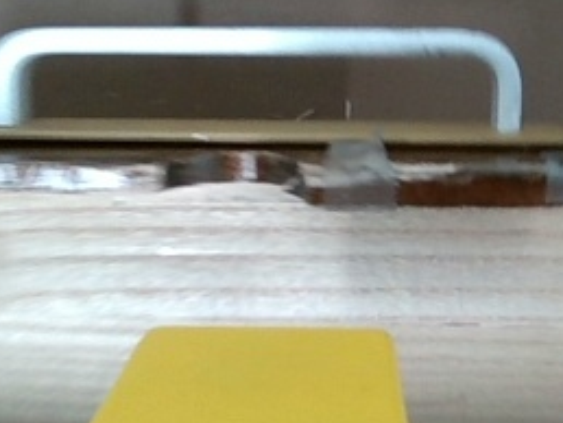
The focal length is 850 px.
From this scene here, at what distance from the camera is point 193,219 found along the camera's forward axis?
0.309 metres

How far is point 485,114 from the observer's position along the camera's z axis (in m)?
0.409

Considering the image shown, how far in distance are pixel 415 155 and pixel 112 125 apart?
100mm

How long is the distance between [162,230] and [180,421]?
0.608ft

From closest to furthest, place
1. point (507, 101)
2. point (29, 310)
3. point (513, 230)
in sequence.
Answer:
1. point (507, 101)
2. point (513, 230)
3. point (29, 310)

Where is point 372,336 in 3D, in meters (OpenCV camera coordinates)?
(0.018, 0.024, 0.164)

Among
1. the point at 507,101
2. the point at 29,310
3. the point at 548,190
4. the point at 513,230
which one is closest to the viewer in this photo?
the point at 548,190

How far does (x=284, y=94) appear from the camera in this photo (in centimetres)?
41.5

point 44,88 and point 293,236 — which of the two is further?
point 44,88

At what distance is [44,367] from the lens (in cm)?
33.3

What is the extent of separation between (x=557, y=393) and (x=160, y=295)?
155 millimetres

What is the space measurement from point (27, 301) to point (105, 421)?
0.207 m

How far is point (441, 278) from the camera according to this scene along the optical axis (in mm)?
307

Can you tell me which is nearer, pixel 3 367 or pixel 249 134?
pixel 249 134

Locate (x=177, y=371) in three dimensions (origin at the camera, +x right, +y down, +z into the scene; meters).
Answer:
(-0.018, 0.028, 0.147)

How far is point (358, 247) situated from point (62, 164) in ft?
0.378

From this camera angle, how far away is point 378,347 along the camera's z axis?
15.9 cm

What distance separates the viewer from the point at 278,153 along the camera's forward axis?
0.245m

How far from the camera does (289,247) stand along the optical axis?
1.013ft

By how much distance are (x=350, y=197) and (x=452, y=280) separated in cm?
9.2

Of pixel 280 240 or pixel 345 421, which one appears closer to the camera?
pixel 345 421

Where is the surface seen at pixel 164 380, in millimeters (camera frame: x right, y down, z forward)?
(-20, 28, 144)

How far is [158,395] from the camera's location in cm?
13.9
